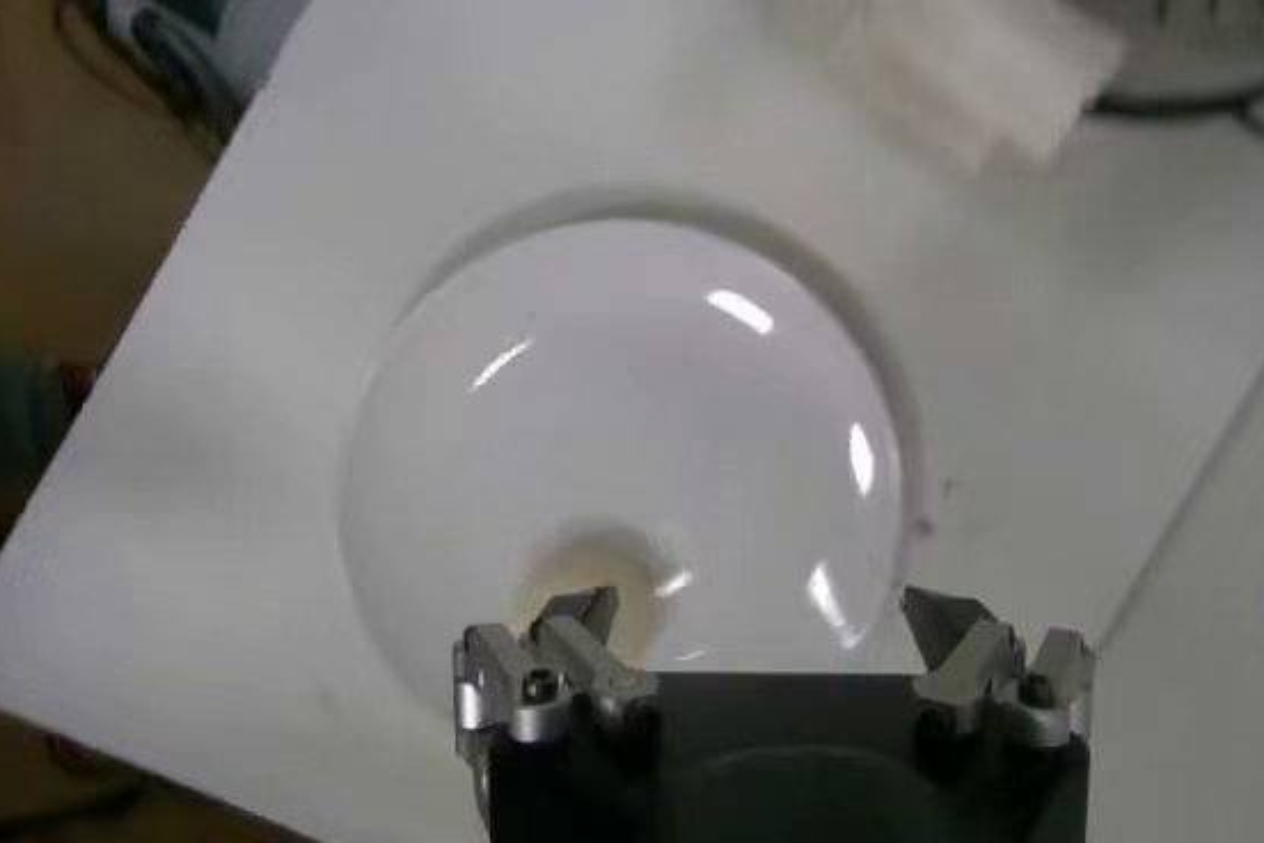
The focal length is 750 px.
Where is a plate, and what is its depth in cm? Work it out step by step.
Pixel: (623, 429)
Edge pixels: (343, 483), (892, 425)
Size in the image = √((892 − 343)² + (483 − 425)²) = 552 px
Physical size ≈ 30.1 cm
Depth = focal length × physical size ÷ size in the image = 750 × 30.1 ÷ 552 = 40.9 cm
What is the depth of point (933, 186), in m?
0.439
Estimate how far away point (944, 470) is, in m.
0.460
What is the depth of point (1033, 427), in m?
0.465
